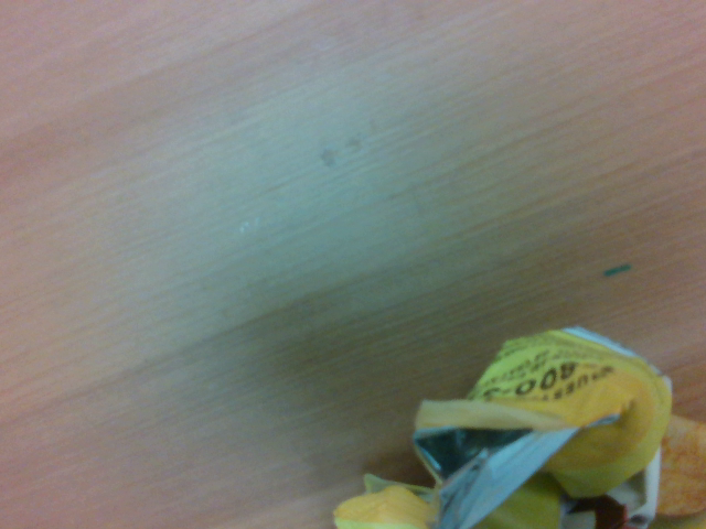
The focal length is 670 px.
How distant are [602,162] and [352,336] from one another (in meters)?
0.060

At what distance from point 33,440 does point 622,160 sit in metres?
0.136

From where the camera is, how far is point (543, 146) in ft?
0.428

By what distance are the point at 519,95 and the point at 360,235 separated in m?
0.041

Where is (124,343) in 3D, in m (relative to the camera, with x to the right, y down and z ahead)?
(-0.049, 0.018, 0.143)

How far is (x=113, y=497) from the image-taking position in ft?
0.482

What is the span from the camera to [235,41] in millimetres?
134

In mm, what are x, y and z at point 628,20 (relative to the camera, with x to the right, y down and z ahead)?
(52, -45, 128)

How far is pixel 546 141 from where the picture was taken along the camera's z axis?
0.428 ft

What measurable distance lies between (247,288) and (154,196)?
0.027m

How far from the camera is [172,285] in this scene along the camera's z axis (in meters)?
0.141

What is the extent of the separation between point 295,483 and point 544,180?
0.268 ft

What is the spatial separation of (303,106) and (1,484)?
0.106m

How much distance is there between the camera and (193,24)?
5.26 inches

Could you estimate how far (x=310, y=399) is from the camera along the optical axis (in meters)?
0.141

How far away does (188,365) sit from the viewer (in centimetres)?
14.2

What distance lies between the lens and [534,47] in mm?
129

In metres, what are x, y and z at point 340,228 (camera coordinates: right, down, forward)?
(-0.003, -0.006, 0.137)
